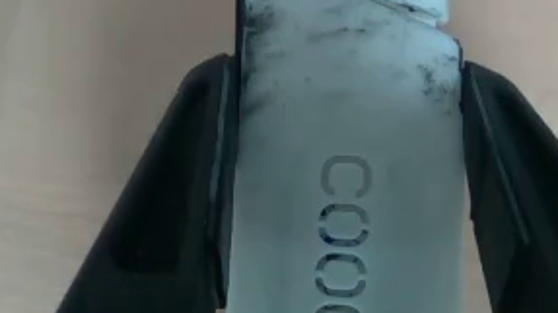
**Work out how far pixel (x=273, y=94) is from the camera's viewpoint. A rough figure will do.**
12 centimetres

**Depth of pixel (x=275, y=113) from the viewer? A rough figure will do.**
12 centimetres

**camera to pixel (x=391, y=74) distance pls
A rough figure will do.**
13 centimetres

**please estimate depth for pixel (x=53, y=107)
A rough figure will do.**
21 centimetres

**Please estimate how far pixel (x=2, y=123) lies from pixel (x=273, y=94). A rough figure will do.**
12 centimetres

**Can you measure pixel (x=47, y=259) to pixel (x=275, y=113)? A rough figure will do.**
11 centimetres

